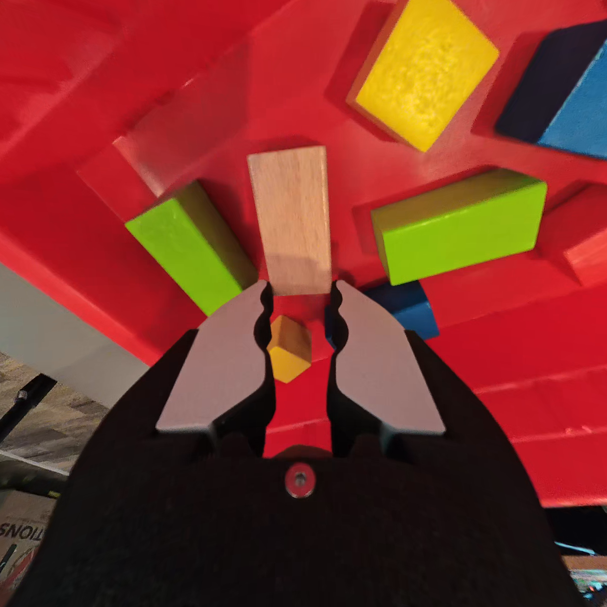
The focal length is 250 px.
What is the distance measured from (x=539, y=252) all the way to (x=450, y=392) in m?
0.127

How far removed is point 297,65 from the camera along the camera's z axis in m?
0.098

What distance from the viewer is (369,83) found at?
0.257 ft

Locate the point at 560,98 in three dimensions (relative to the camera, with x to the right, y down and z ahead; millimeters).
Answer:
(81, -64, 80)

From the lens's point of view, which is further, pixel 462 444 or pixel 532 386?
pixel 532 386

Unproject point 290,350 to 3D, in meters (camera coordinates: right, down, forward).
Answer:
(-0.009, 0.030, 0.163)

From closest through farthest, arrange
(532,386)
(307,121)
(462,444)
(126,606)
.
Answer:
(126,606)
(462,444)
(307,121)
(532,386)

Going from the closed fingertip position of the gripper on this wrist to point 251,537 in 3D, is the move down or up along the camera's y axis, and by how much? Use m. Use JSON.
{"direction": "down", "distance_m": 0.049}

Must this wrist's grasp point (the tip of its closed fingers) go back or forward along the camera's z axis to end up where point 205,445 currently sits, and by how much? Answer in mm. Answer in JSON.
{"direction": "back", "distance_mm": 81}

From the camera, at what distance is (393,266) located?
11.8cm

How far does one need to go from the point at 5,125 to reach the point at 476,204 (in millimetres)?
152

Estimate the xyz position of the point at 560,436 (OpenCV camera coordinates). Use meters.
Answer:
(0.124, 0.064, 0.123)

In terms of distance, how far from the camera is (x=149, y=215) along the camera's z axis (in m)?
0.108

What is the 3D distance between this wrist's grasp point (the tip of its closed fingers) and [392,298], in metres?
0.053

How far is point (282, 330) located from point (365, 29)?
0.145m

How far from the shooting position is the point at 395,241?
0.110m

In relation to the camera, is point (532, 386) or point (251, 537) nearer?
point (251, 537)

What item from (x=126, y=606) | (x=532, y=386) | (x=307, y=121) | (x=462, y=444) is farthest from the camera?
(x=532, y=386)

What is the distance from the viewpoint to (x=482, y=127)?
10.8 centimetres

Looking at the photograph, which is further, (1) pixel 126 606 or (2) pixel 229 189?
(2) pixel 229 189

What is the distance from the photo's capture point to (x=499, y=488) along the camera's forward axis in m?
0.052

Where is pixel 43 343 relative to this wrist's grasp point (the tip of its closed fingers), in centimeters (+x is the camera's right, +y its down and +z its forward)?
(-22.2, 4.4, 7.5)

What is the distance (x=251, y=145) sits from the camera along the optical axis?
11.6cm

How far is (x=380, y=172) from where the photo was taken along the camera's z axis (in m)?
0.121

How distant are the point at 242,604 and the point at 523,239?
14.2cm

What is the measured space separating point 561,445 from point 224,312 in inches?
6.59

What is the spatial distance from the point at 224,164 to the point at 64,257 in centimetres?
8.2
